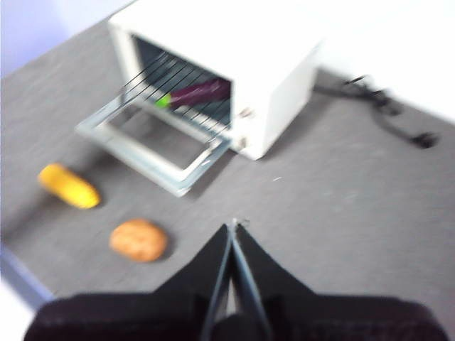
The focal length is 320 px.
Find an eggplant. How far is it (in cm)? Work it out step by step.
Location: (214, 90)
Opposite edges: (191, 85), (195, 105)
Span in pixels = √((195 − 191)² + (105 − 85)²) = 20 px
True span ≈ 3.9 cm
Distance from the camera = focal length × true span / span in pixels = 320 × 3.9 / 20 = 62.4 cm
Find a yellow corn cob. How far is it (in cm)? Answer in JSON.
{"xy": [57, 179], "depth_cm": 60.5}
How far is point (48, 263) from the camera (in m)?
0.55
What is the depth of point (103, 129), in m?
0.70
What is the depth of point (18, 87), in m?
0.80
